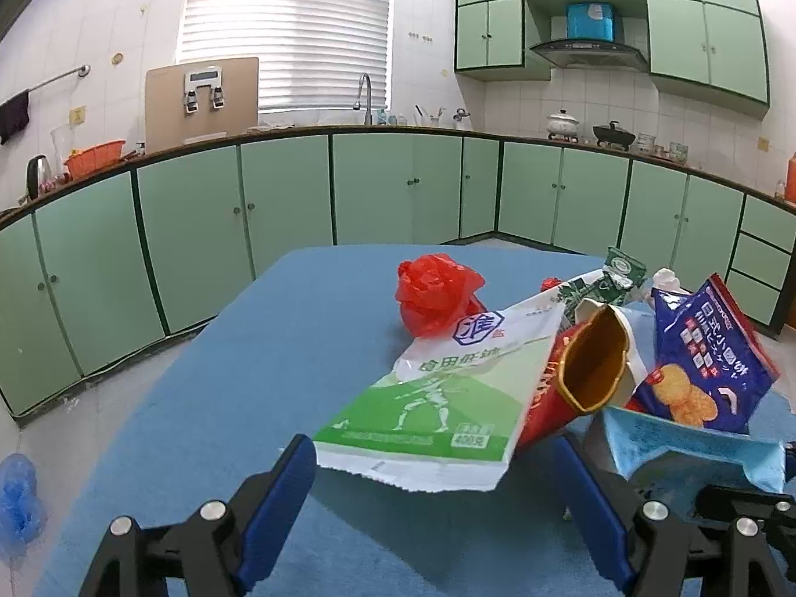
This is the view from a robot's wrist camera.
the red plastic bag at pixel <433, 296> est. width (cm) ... 6.4
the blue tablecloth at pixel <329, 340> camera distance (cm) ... 29.1
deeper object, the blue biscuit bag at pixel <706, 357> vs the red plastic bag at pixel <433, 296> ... red plastic bag
